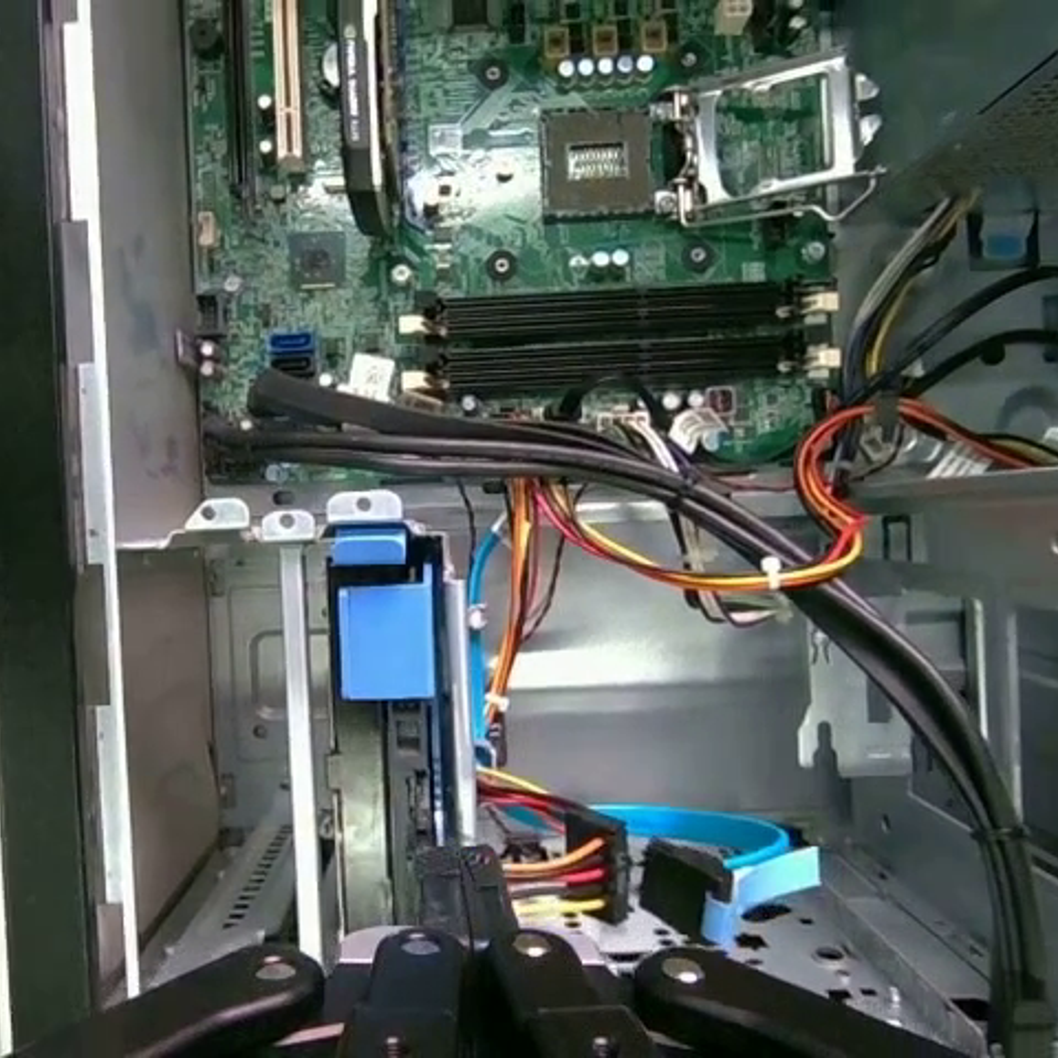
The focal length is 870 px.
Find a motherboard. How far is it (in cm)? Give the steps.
Pixel: (437, 214)
Edge pixels: (195, 231), (827, 231)
Size in pixels = 827 - 195 = 632 px
Actual size: about 24.4 cm
Depth = focal length * actual size / size in pixels = 870 * 24.4 / 632 = 33.6 cm
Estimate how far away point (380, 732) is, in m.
0.205
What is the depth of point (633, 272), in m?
0.335
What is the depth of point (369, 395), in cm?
27.3
